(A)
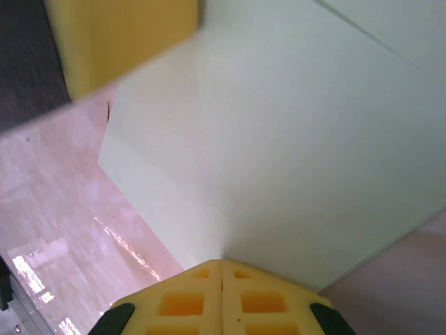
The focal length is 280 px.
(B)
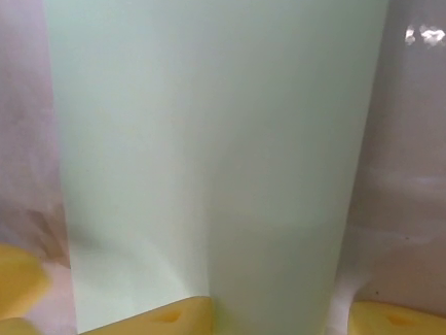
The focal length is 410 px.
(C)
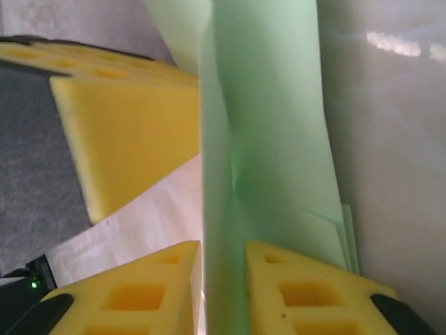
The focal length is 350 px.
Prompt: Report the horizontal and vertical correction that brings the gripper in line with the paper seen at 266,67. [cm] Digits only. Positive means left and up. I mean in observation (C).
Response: [-1, +5]

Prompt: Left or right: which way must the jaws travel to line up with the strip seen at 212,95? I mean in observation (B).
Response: left

